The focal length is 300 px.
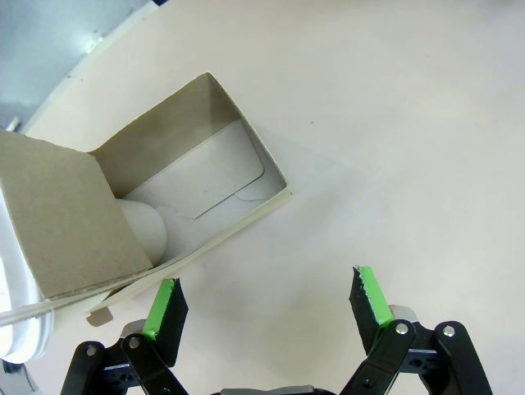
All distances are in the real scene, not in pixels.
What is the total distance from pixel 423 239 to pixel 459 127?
0.108 m

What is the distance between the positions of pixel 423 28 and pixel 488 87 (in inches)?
3.45

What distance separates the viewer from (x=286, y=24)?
253 millimetres

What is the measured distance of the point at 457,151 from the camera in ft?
0.730

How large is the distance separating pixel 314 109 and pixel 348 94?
3.4cm

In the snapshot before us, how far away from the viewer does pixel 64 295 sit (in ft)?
0.280

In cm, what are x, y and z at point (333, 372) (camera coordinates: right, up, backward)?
(6.3, -15.0, -22.9)

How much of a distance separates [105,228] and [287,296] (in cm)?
15.7

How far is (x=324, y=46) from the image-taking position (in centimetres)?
24.6

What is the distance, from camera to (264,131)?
249 mm

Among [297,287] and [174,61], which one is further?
[174,61]

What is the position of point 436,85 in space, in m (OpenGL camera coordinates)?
(0.161, 0.107, -0.228)

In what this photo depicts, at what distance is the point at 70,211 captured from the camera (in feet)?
0.378

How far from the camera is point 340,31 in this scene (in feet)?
0.802

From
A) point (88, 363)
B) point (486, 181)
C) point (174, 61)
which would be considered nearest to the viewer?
point (88, 363)

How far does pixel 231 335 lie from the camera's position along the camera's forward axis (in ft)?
0.800

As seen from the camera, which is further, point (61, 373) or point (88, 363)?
point (61, 373)

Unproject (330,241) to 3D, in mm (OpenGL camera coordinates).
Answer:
(56, -32, -236)

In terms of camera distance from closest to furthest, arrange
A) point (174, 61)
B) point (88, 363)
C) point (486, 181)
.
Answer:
point (88, 363), point (486, 181), point (174, 61)

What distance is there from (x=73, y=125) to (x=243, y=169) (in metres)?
0.209

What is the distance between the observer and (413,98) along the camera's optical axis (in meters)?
0.231

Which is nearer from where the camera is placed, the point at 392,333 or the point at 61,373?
the point at 392,333

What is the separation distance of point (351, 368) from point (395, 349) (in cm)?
18.3
